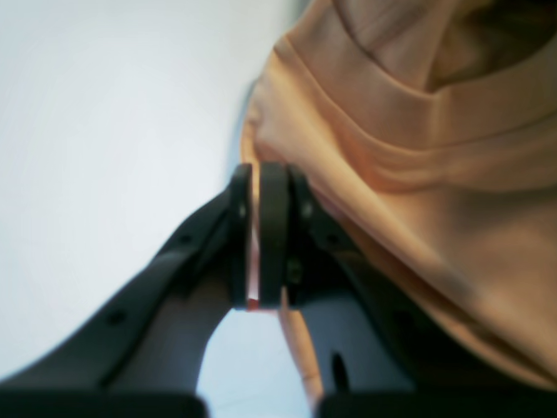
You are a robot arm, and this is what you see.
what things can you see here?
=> there's a piece of cloth, a black gripper and a pale surface.
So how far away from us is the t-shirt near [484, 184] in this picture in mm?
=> 149 millimetres.
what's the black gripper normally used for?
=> it's used for grabbing and holding things.
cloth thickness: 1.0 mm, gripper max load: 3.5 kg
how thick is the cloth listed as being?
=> the cloth is listed as 1.0 mm thick.
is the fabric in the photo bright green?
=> no, the fabric is tan.
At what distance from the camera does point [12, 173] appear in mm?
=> 154 millimetres.
